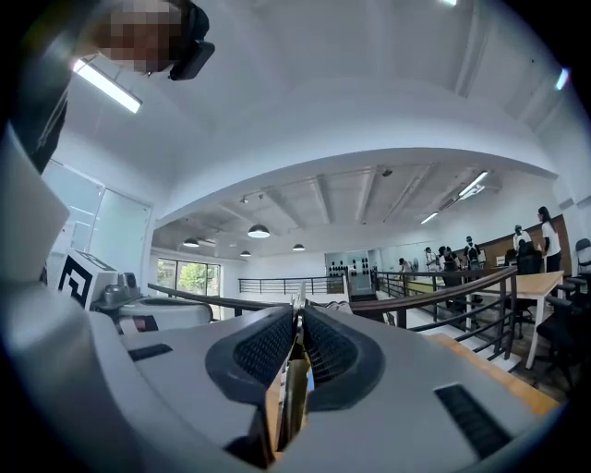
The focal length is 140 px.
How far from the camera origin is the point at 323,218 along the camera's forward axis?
6.319m

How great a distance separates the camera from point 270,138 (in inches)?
55.29

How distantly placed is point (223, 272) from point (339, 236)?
6487 mm

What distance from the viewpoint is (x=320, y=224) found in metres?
6.859

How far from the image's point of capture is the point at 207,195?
1.510m

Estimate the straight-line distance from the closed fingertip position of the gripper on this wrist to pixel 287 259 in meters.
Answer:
7.359

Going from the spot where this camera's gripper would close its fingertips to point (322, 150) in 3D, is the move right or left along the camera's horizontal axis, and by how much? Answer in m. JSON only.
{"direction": "right", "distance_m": 0.233}

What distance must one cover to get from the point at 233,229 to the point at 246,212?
171.7 centimetres

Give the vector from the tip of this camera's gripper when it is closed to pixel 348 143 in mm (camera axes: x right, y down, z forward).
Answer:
(463, -903, 963)

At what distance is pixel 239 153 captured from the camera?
149.9 cm

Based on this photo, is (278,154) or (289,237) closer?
(278,154)

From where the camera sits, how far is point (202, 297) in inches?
49.73

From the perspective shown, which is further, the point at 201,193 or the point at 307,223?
the point at 307,223

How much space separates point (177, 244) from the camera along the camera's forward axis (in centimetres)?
458.8

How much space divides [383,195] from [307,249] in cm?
420.2

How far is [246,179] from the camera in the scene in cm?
132.5

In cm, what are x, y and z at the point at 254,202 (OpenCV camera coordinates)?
(-149.6, -122.7, 461.3)

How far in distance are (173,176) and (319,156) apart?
292.2cm

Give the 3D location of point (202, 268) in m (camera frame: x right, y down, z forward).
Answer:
(-4.891, 1.549, 6.287)

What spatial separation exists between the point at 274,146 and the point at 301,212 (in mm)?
4389

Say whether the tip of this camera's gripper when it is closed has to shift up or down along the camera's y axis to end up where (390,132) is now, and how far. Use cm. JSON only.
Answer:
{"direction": "up", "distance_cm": 104.4}

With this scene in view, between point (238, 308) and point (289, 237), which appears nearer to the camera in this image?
point (238, 308)

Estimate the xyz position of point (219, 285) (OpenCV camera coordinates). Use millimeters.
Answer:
(-4349, 2644, 6921)

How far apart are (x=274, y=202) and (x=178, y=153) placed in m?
2.996

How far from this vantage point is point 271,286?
7257 millimetres

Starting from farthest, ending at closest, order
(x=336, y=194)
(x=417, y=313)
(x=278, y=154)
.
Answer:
(x=336, y=194) → (x=417, y=313) → (x=278, y=154)

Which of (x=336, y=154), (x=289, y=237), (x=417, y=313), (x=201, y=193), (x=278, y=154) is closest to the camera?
(x=336, y=154)
